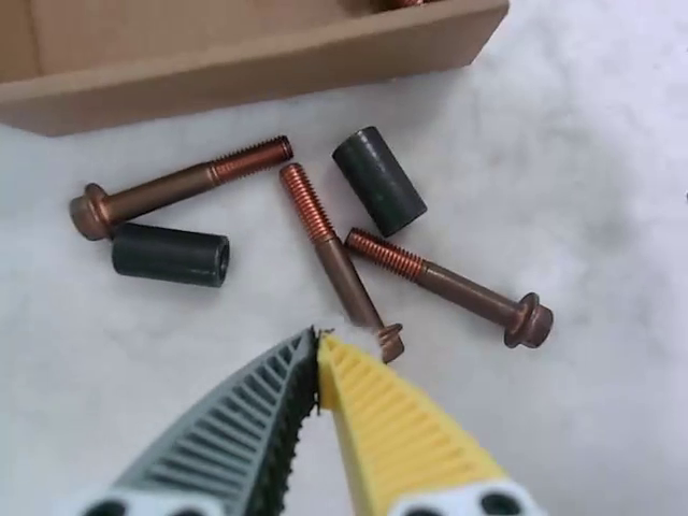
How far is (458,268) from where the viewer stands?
18.2cm

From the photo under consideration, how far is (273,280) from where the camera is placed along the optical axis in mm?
179

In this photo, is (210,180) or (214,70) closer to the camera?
(214,70)

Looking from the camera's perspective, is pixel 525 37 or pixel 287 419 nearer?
pixel 287 419

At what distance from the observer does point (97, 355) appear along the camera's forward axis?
0.574 ft

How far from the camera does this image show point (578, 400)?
181 mm

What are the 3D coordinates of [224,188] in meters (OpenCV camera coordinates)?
(-0.044, -0.026, 0.180)

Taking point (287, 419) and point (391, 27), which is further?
point (391, 27)

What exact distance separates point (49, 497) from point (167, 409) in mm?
51

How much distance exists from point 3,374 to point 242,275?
0.092m

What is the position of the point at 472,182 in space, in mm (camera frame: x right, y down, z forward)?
(49, -29, 184)

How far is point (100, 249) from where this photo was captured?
17.7cm

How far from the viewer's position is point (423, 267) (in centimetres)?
17.2

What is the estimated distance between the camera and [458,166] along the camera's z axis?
0.184m

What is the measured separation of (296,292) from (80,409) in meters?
0.087

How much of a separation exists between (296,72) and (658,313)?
0.522 feet

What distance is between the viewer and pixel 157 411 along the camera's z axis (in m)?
0.175

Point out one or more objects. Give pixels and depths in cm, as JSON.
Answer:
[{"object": "cardboard box", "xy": [248, 59], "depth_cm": 13.9}]
